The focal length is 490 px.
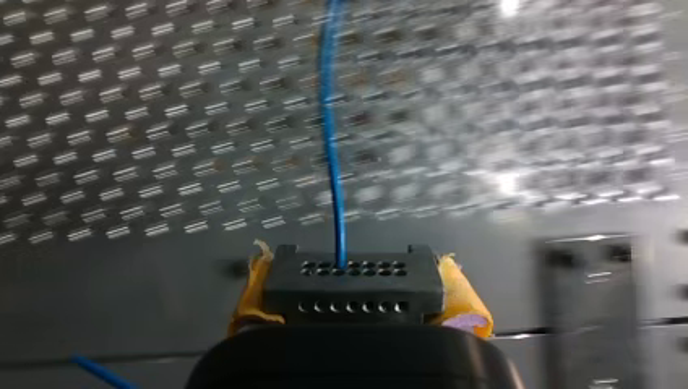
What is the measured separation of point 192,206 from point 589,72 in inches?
8.46

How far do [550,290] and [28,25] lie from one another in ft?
0.973

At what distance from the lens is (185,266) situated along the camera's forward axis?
25.5cm

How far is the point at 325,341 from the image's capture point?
0.079m

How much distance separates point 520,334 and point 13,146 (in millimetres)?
279

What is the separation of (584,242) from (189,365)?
218 mm

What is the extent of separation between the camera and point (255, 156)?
0.250m

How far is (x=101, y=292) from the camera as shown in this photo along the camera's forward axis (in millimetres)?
255

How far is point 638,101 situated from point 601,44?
1.39 inches

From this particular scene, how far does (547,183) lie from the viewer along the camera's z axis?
255 mm

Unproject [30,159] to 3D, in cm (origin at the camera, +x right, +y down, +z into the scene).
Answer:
(-15.9, -2.4, 24.7)

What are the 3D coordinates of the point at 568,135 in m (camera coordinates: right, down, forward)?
(0.115, -0.038, 0.253)

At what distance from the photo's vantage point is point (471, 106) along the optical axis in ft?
0.822

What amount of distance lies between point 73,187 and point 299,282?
188 mm

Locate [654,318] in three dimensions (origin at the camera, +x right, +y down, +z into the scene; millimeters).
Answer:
(166, 59, 263)

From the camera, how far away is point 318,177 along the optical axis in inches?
9.91

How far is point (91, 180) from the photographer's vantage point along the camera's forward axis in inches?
9.80

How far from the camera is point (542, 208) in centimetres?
25.6
